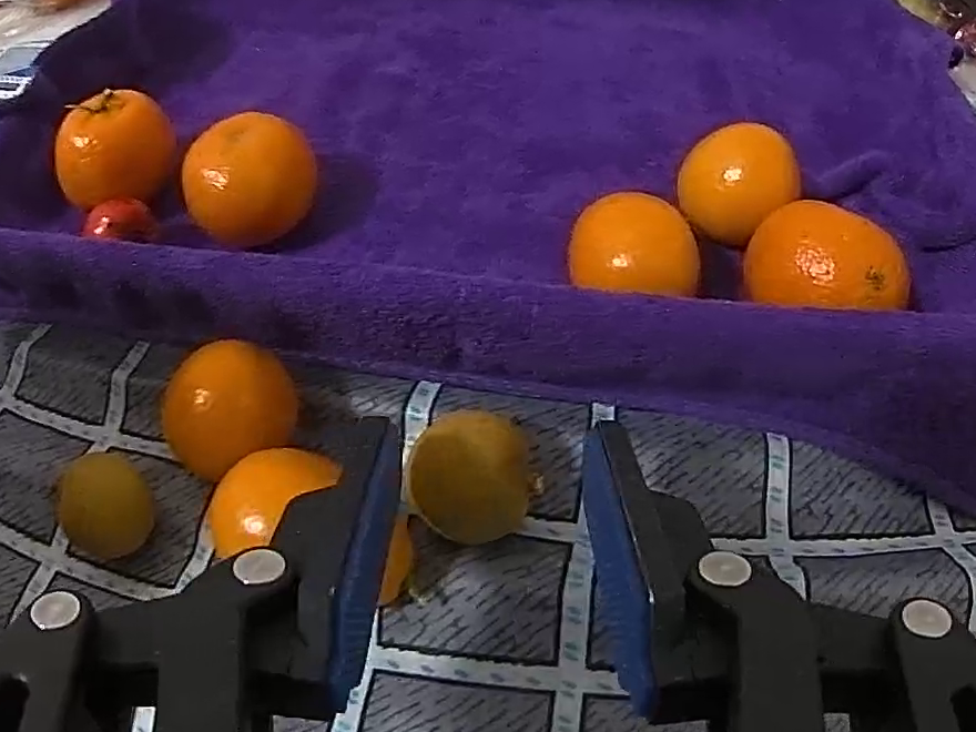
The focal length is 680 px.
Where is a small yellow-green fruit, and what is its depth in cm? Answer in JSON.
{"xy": [104, 505], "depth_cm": 12.8}
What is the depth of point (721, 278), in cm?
17.2
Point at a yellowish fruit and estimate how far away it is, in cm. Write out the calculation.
Pixel: (470, 477)
Edges: (470, 409), (470, 546)
Apparent size = 546 − 409 = 137 px
Physical size ≈ 2.8 cm
Distance from the camera = focal length × physical size ÷ apparent size = 680 × 2.8 ÷ 137 = 13.9 cm
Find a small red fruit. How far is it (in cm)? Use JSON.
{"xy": [121, 222], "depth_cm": 17.8}
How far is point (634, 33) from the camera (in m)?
0.263
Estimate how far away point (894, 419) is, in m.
0.132
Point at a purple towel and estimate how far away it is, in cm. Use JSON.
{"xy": [479, 44], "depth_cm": 26.3}
